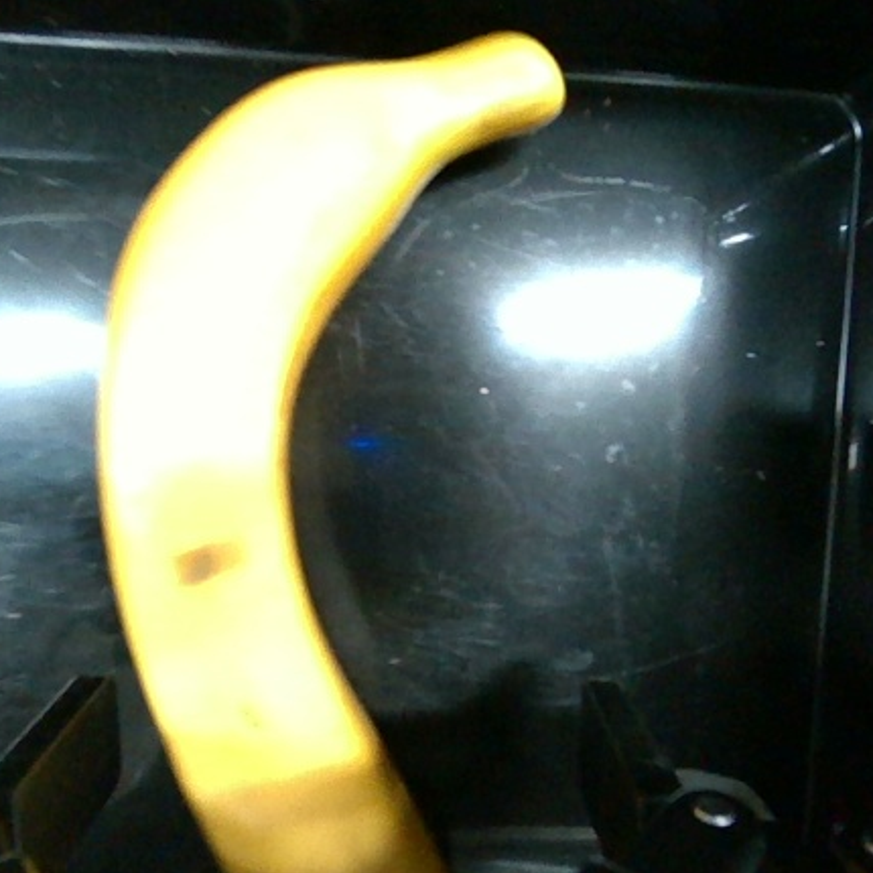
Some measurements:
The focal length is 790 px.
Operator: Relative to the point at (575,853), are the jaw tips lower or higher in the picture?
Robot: higher
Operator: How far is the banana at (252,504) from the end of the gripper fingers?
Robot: 0.06 meters
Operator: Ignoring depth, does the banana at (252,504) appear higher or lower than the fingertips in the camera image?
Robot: higher
